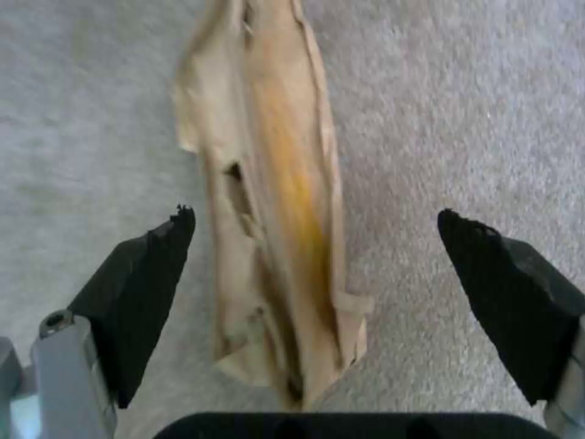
Along the depth axis, point [442, 89] lies beyond point [357, 403] by 1.4 inches.
The crumpled tan paper located at [274, 202] lies at roughly 5.6 inches from the camera.
The distance between the camera and point [190, 32] comes out to 7.4 inches.
Point [77, 59] sits 6.9 inches from the camera.
From where the picture was taken, point [156, 327] is about 3.7 inches away.
